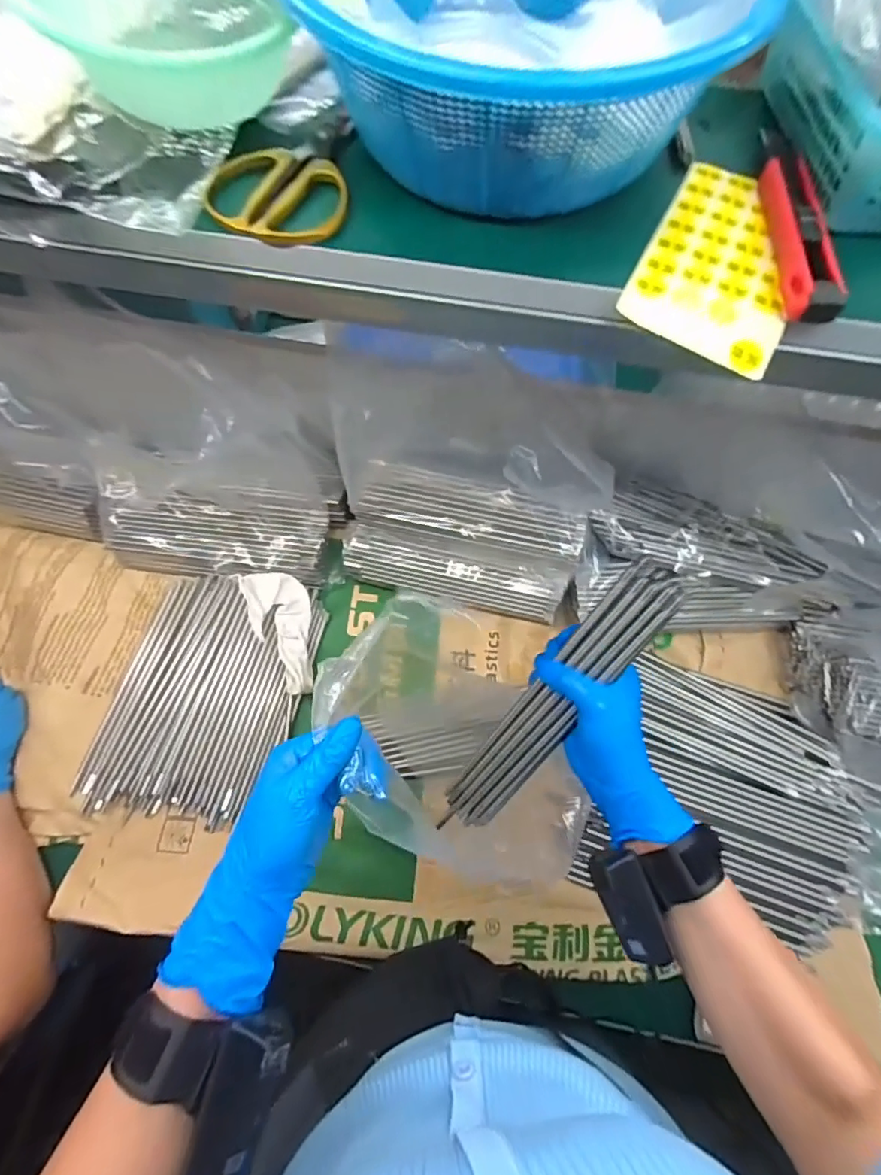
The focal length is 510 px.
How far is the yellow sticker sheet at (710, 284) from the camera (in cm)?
32.0
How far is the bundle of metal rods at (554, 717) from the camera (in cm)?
40.9
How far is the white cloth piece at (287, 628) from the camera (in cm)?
63.8
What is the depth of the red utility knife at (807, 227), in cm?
31.7
